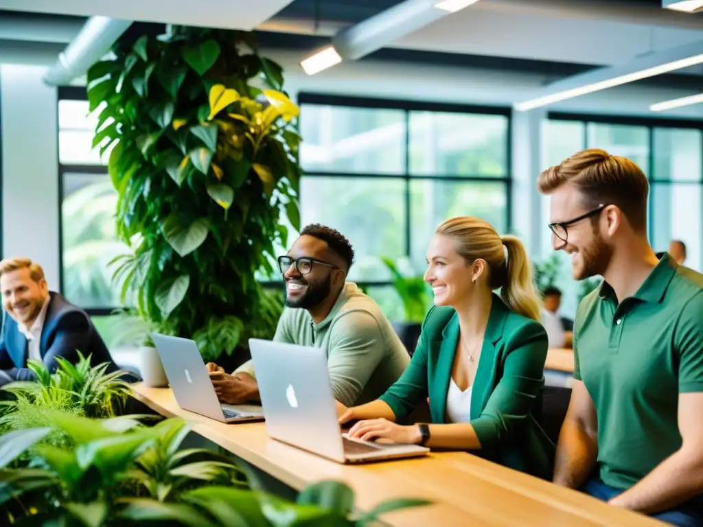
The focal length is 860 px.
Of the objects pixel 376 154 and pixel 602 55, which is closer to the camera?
pixel 602 55

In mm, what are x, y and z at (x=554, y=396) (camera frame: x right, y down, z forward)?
(590, 386, 2504)

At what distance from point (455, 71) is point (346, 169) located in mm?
1649

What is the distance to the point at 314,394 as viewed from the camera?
6.68 feet

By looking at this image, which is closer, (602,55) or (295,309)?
(295,309)

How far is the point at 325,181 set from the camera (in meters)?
8.24

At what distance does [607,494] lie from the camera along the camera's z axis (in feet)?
6.96

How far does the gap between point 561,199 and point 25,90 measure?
584 cm

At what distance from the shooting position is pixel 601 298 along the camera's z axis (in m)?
2.20

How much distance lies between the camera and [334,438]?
79.5 inches

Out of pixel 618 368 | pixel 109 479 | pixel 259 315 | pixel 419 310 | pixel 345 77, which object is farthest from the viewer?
pixel 419 310

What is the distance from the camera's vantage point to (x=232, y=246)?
427cm

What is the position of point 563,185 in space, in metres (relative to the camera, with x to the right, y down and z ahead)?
(0.53, -0.19, 2.15)

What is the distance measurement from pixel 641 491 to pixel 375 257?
652cm

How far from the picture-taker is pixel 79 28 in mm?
5754

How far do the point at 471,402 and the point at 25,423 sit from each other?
1350mm

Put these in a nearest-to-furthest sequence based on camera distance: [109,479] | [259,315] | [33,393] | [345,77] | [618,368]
1. [109,479]
2. [618,368]
3. [33,393]
4. [259,315]
5. [345,77]

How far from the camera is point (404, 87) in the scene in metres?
7.67

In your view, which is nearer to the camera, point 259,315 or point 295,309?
point 295,309

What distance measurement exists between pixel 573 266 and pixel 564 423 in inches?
18.9

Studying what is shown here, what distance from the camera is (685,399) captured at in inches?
74.1

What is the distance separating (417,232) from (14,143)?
152 inches

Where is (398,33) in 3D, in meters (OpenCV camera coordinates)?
(0.27, -1.34, 5.01)
